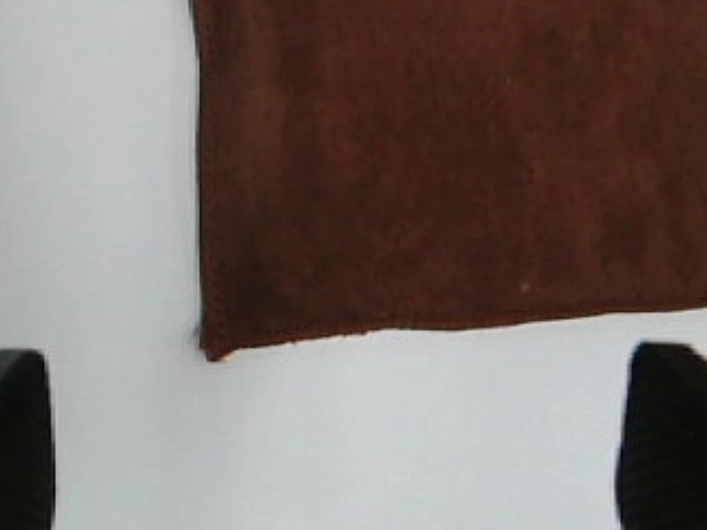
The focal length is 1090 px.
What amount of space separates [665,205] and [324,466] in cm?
13.1

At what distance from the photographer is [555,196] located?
0.968ft

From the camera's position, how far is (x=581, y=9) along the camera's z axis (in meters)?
0.30

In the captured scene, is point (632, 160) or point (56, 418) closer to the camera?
point (56, 418)

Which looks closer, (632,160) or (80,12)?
(80,12)

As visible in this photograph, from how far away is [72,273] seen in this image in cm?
22.3

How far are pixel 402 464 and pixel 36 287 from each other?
0.331 ft

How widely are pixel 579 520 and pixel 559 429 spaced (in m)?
0.03

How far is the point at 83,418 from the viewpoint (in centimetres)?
22.8

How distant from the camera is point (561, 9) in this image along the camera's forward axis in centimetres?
29.4

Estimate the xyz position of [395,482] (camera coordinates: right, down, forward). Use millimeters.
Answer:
(10, 51, 270)

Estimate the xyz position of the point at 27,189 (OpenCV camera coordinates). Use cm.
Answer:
(-6.5, -1.5, 21.7)

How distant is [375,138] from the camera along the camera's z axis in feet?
0.86

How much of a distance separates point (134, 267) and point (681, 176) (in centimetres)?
17.2

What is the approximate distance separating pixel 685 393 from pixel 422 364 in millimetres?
169

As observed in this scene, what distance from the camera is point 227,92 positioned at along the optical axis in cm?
23.9

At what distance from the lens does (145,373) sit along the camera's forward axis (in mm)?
234

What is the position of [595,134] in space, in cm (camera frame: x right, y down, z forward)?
(6.7, -3.6, 30.3)

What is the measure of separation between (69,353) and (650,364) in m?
0.14

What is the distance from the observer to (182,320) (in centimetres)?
23.9
